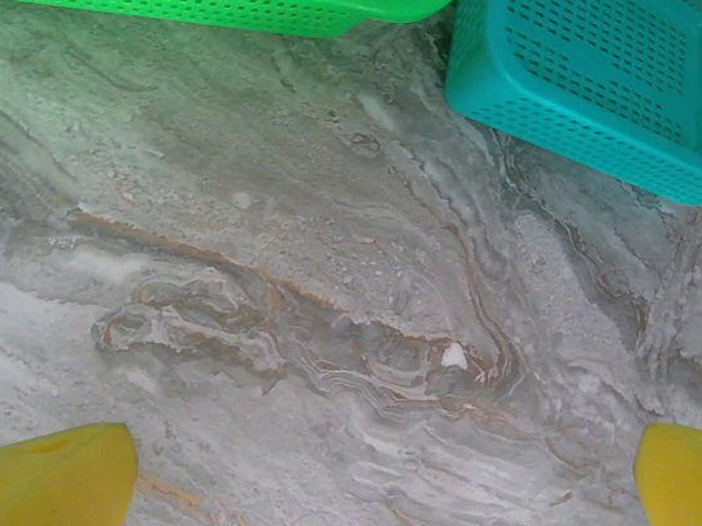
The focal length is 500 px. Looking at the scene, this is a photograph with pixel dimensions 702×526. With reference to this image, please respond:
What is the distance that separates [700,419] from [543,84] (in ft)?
1.217

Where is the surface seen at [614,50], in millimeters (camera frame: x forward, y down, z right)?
(439, -194, 240)

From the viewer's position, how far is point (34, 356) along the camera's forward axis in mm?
258

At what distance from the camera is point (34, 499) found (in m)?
0.072

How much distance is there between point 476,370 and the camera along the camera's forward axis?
14.00 inches

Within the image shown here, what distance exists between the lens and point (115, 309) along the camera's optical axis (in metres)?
0.273

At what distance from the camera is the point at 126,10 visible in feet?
0.874

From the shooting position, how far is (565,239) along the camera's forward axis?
0.400 meters

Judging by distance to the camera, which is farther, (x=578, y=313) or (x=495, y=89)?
(x=578, y=313)

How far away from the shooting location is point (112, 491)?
0.090 meters

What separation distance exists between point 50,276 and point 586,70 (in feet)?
1.416

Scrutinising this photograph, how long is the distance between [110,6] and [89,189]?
0.309 feet

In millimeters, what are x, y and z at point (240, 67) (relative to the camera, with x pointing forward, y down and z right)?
(312, -121, -68)

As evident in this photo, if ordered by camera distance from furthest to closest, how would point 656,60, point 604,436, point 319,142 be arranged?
point 656,60
point 604,436
point 319,142

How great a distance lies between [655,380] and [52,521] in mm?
474

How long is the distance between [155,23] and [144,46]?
0.016 metres

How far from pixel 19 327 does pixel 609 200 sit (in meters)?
0.435

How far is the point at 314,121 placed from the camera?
1.072 feet

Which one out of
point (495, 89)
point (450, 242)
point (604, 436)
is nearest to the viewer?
point (495, 89)

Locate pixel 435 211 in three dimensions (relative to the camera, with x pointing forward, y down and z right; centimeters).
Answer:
(35.5, -3.7, 6.1)

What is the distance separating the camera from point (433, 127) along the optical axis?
36.1 centimetres

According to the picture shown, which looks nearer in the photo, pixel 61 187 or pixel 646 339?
pixel 61 187

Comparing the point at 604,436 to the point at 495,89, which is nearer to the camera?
the point at 495,89
